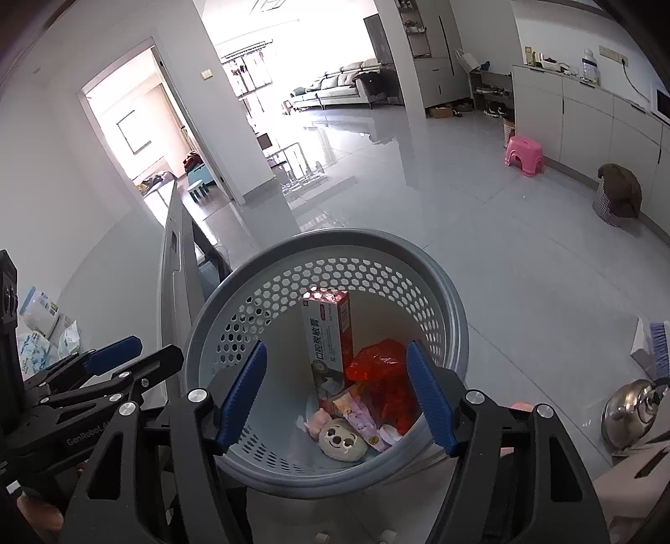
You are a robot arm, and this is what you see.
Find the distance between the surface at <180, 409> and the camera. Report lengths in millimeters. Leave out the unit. 62
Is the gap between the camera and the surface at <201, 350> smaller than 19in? yes
